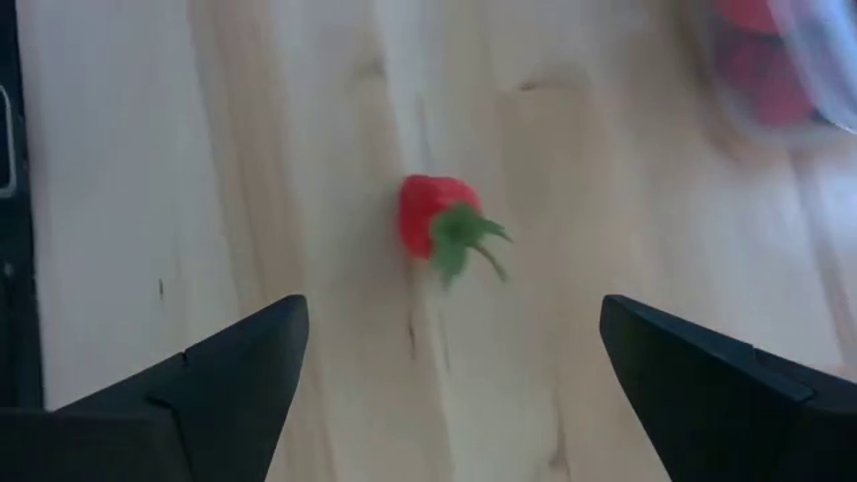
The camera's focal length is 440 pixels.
* **the toy strawberry at [438, 220] horizontal offset from tool tip:** 0.006 m to the left
* **Up/down to aim the fingers at the toy strawberry at [438, 220] (camera frame):** up
* **measured depth of the toy strawberry at [438, 220]:** 0.146 m
